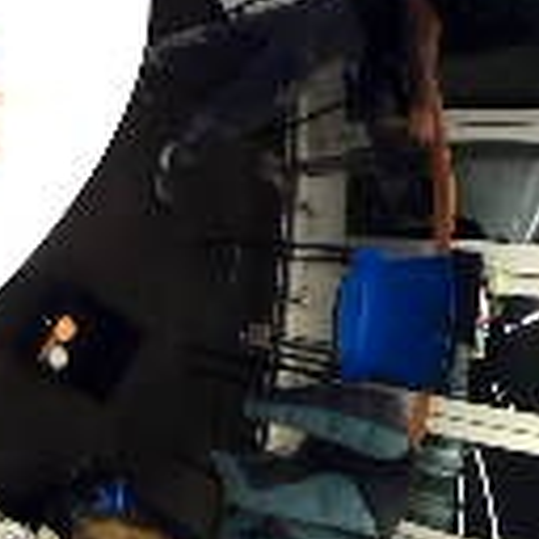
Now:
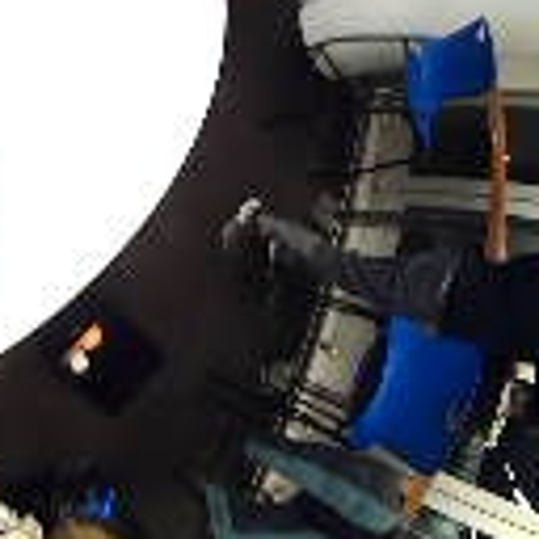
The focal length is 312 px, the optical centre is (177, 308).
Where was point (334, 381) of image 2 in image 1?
[312, 330]
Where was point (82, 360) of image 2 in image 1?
[60, 355]
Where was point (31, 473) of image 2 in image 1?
[33, 483]
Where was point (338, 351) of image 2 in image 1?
[310, 301]
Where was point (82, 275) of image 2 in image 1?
[44, 226]
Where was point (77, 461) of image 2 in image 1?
[78, 460]
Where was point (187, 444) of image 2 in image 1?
[183, 420]
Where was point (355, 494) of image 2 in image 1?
[363, 425]
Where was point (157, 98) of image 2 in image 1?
[92, 48]
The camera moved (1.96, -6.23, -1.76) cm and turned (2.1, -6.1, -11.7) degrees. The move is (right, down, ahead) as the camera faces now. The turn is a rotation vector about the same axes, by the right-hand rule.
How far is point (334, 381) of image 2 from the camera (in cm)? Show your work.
Same point in image 1: (312, 330)
Lens distortion: too large to triangulate
Depth ≈ 215.2 cm
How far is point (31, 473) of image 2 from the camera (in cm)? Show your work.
Same point in image 1: (33, 483)
Lens distortion: too large to triangulate
Depth ≈ 108.0 cm
